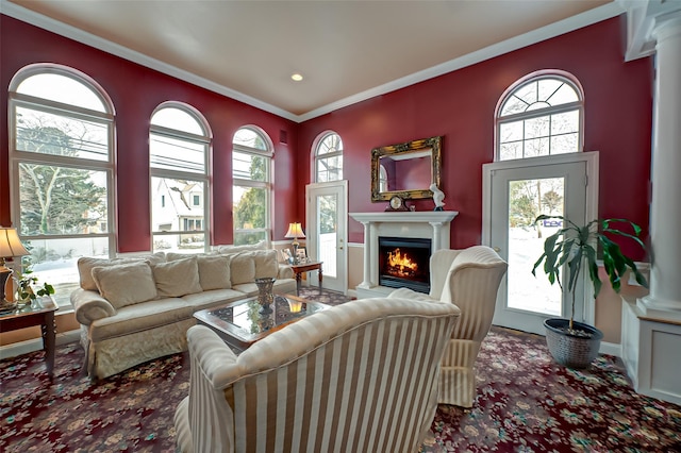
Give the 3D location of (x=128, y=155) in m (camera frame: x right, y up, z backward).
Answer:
(-2.72, 0.91, -3.62)

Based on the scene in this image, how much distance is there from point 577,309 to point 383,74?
12.5 ft

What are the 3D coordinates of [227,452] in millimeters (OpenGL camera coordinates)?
(-270, -539, -672)

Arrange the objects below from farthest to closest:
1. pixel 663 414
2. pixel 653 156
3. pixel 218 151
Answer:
1. pixel 218 151
2. pixel 653 156
3. pixel 663 414

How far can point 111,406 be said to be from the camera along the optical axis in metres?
2.03

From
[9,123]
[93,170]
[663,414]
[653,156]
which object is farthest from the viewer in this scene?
[93,170]

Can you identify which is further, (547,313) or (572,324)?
(547,313)

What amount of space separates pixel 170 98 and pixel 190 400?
4.24m

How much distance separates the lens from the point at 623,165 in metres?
2.78

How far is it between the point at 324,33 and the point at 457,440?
3.88 meters

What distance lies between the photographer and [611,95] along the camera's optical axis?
112 inches

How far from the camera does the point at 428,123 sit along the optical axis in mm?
4082

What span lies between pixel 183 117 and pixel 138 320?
3.04 meters

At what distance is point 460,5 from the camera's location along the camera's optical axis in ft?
9.04

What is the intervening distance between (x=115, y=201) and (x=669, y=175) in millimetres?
5520

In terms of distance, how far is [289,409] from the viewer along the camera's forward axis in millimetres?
703

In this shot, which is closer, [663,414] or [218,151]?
[663,414]

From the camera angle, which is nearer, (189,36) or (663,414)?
(663,414)

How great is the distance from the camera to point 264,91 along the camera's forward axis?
4.62 meters

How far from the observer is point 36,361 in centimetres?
268

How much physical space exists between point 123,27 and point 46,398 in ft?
11.8

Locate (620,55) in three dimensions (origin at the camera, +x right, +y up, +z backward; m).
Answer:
(2.76, 1.68, -2.78)

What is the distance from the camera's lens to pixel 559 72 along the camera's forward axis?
3.15 meters
